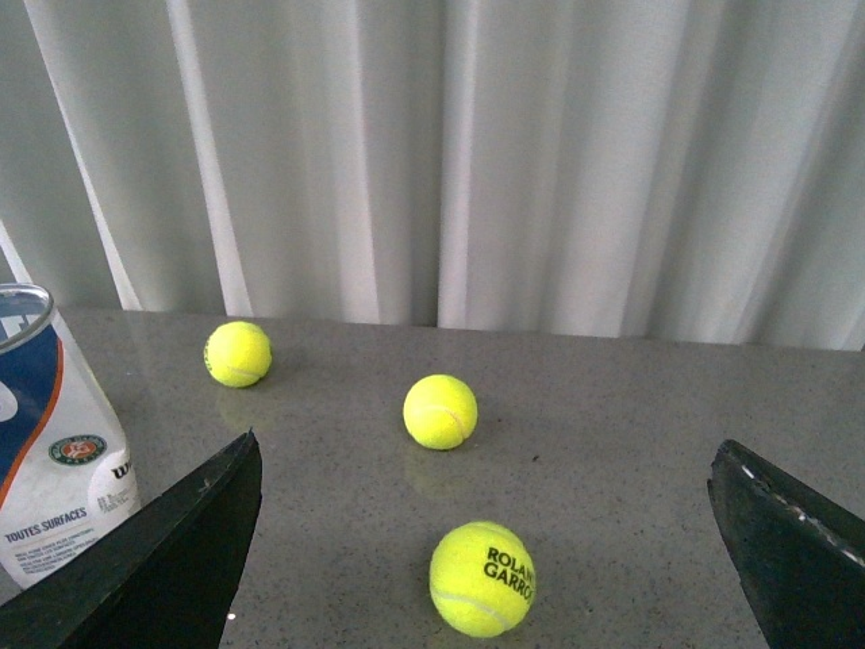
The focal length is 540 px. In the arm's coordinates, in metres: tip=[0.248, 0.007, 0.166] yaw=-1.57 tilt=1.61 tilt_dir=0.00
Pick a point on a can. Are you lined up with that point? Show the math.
Can: at (53, 418)
Spot straight below the gripper: below the image
Gap right in the image: about -0.199 m
Gap up in the image: about 0.136 m
Image right, in the arm's axes = (cos(yaw), sin(yaw)) = (cos(-1.57), sin(-1.57)) = (0.001, -1.000)
Image up, in the arm's axes = (-sin(yaw), cos(yaw)) = (1.000, 0.001)
Move = gap right * image right + gap up * image up = -0.199 * (0.001, -1.000) + 0.136 * (1.000, 0.001) = (0.136, 0.199) m
Goal = tip + move = (0.248, 0.007) + (0.136, 0.199) = (0.384, 0.206) m
Distance to move = sqrt(0.136^2 + 0.199^2) = 0.241 m
Lined up (within 0.02 m)? 0.241 >= 0.02, so no
